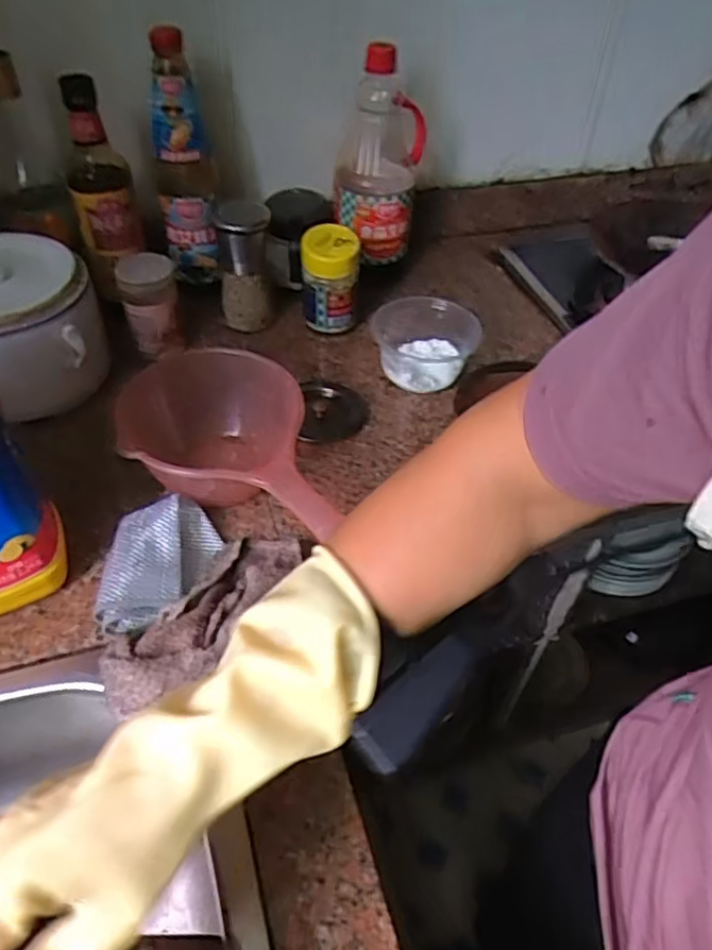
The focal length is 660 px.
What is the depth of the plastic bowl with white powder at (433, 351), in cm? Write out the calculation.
Endpoints: (370, 332), (482, 332)
True size ≈ 12.6 cm
Apparent size = 482 − 370 = 112 px
Distance from the camera = focal length × true size ÷ apparent size = 660 × 12.6 ÷ 112 = 74.2 cm
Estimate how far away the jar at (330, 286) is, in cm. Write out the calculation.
Endpoints: (330, 223), (330, 336)
True size ≈ 12.9 cm
Apparent size = 336 − 223 = 113 px
Distance from the camera = focal length × true size ÷ apparent size = 660 × 12.9 ÷ 113 = 75.3 cm
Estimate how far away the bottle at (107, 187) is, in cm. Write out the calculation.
Endpoints: (58, 80), (117, 300)
True size ≈ 23.8 cm
Apparent size = √((117 − 58)² + (300 − 80)²) = 228 px
Distance from the camera = focal length × true size ÷ apparent size = 660 × 23.8 ÷ 228 = 68.9 cm
